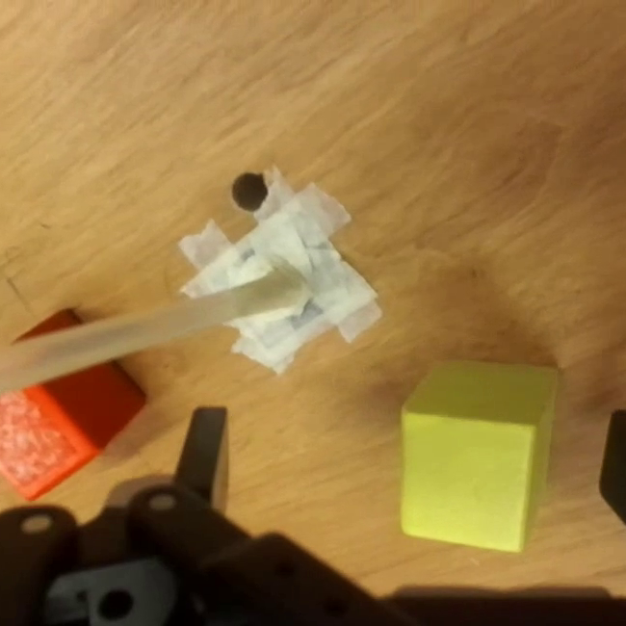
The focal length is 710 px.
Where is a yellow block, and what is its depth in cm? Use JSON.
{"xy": [471, 467], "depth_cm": 15.2}
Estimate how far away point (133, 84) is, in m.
0.170
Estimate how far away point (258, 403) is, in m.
0.200
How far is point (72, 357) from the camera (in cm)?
11.6
